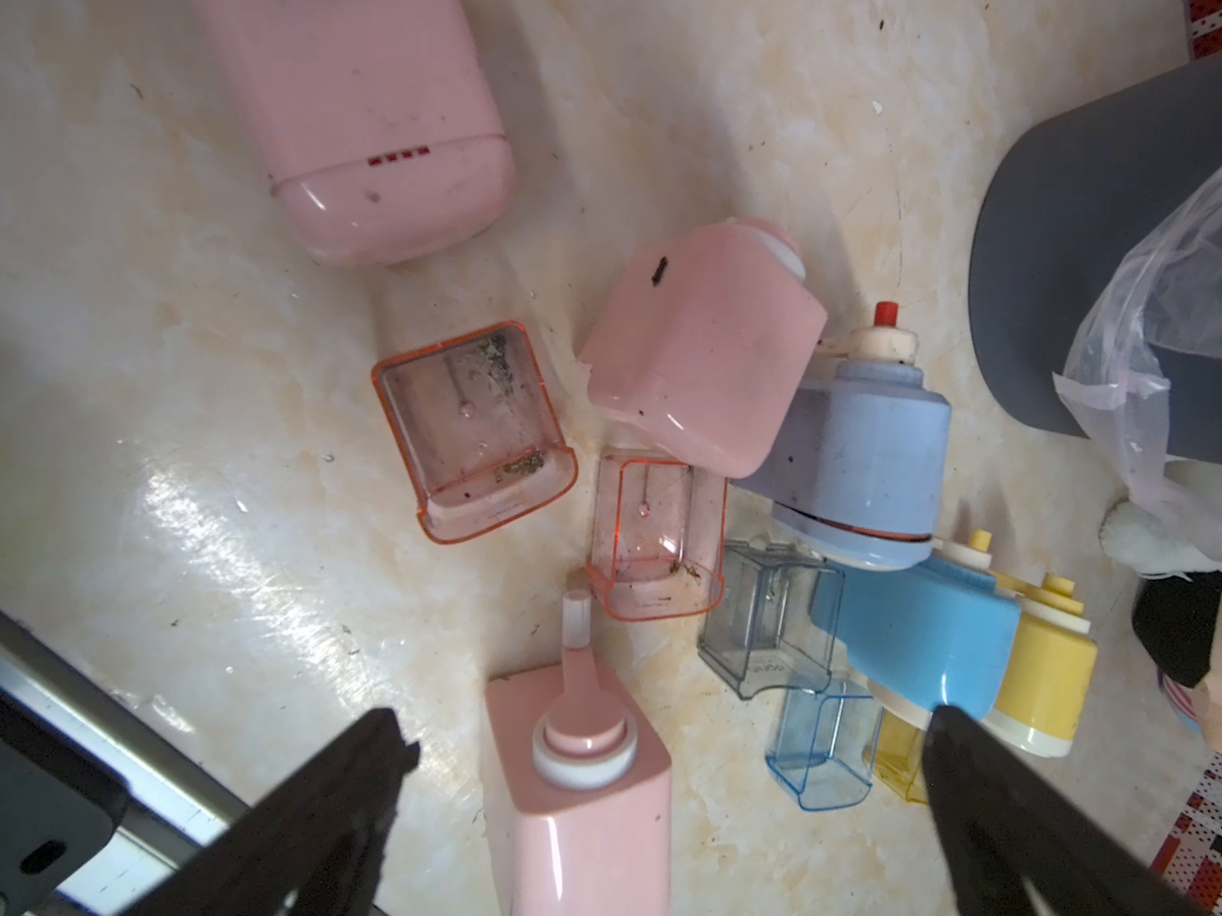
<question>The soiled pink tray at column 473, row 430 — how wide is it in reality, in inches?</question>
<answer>2.3</answer>
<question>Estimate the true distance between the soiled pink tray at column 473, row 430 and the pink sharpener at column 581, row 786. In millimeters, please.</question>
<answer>122</answer>
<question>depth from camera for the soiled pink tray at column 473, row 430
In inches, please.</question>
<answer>8.3</answer>
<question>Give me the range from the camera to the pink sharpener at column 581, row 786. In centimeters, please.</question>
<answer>17.0</answer>
